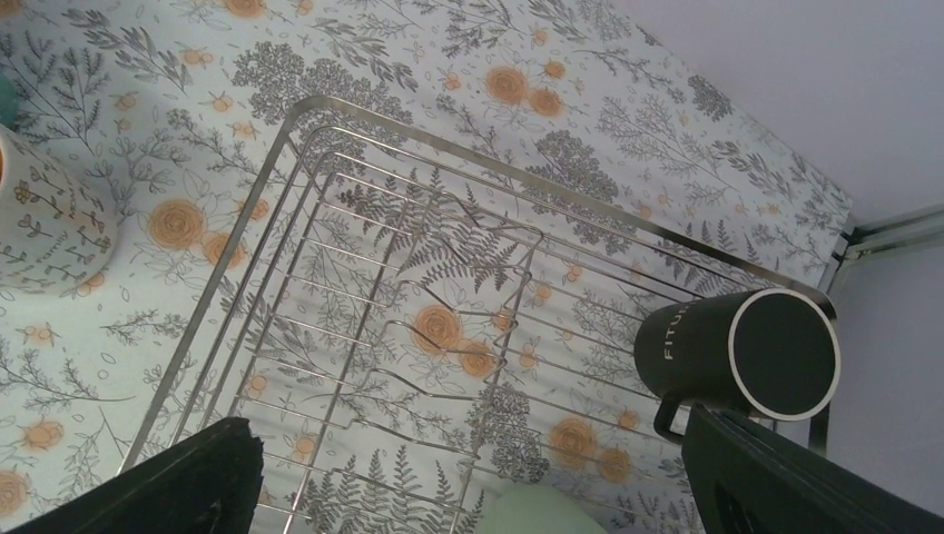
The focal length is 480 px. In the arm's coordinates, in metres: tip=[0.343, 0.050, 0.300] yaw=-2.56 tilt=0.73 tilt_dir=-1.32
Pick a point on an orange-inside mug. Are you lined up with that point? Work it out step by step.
Orange-inside mug: at (49, 223)
Going straight down, the gripper lands at: (383, 402)
Error right in the picture ~ -0.199 m
Error up in the picture ~ 0.101 m
Picture right, in the arm's axes = (cos(yaw), sin(yaw)) = (cos(-2.56), sin(-2.56)) = (-0.836, -0.549)
Picture up, in the arm's axes = (-sin(yaw), cos(yaw)) = (0.549, -0.836)
Move = error right * picture right + error up * picture up = -0.199 * (-0.836, -0.549) + 0.101 * (0.549, -0.836) = (0.222, 0.025) m
New position = tip + move = (0.343, 0.050) + (0.222, 0.025) = (0.565, 0.075) m
Length of the move = sqrt(0.222**2 + 0.025**2) = 0.223 m
Lined up (within 0.02 m)? 0.223 >= 0.02, so no
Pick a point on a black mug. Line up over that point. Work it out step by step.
Black mug: at (735, 354)
Going straight down, the gripper lands at: (383, 402)
Error right in the picture ~ 0.198 m
Error up in the picture ~ 0.030 m
Picture right, in the arm's axes = (cos(yaw), sin(yaw)) = (cos(-2.56), sin(-2.56)) = (-0.836, -0.549)
Picture up, in the arm's axes = (-sin(yaw), cos(yaw)) = (0.549, -0.836)
Move = error right * picture right + error up * picture up = 0.198 * (-0.836, -0.549) + 0.030 * (0.549, -0.836) = (-0.149, -0.134) m
New position = tip + move = (0.343, 0.050) + (-0.149, -0.134) = (0.194, -0.084) m
Length of the move = sqrt((-0.149)**2 + (-0.134)**2) = 0.200 m
Lined up already (within 0.02 m)? 0.200 >= 0.02, so no
